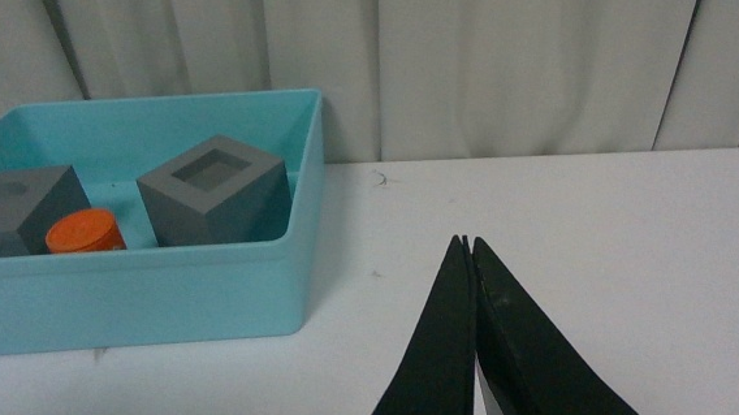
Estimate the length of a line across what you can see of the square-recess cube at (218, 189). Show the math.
Physical size ≈ 12.4 cm
Edges: (141, 195), (288, 184)
Apparent size = √((288 − 141)² + (195 − 184)²) = 147 px
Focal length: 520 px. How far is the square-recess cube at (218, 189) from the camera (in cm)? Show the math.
Depth = focal length × physical size / apparent size = 520 × 12.4 / 147 = 43.9 cm
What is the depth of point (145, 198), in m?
0.447
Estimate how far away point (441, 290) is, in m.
0.082
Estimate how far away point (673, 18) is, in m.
0.506
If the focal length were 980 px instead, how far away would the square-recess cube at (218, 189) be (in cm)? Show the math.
Depth = focal length × physical size / apparent size = 980 × 12.4 / 147 = 82.7 cm
